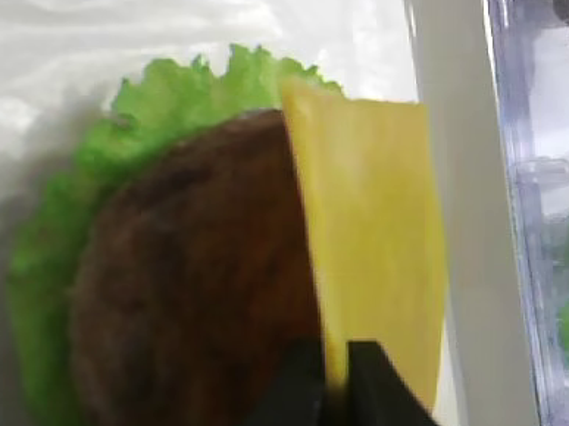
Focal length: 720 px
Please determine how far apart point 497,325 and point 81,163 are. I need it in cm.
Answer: About 16.0 centimetres, straight-line.
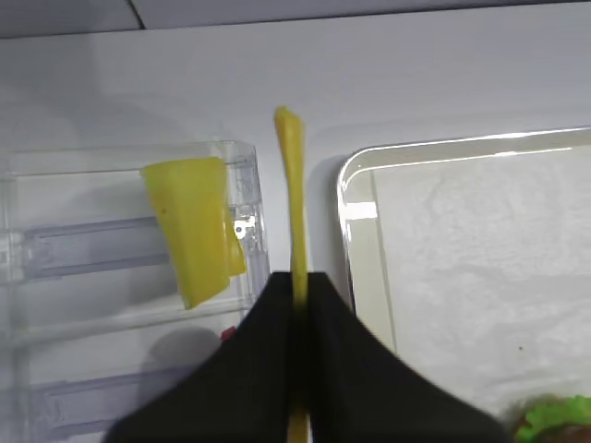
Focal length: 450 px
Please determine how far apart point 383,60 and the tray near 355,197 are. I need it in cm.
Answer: About 11.0 centimetres, straight-line.
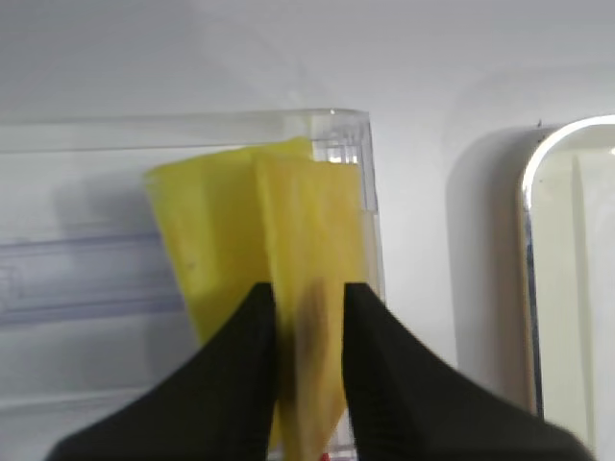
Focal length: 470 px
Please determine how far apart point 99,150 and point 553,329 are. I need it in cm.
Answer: About 20.7 centimetres, straight-line.
